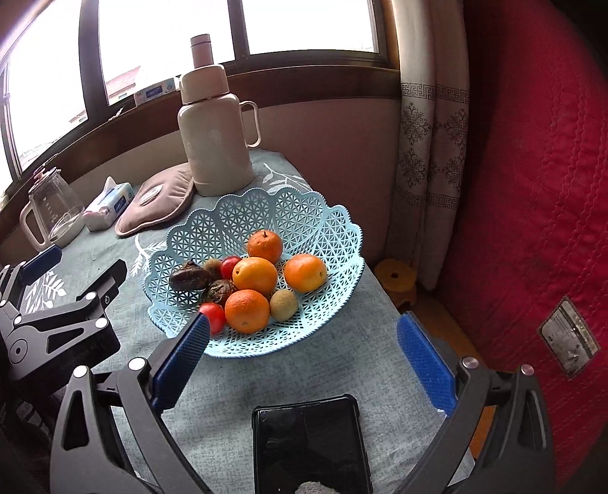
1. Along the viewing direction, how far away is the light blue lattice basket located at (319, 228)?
approximately 264 millimetres
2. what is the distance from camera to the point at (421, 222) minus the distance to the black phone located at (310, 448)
approximately 721 millimetres
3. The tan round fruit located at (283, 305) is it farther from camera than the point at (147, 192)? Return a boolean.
false
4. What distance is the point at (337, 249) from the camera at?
approximately 237 millimetres
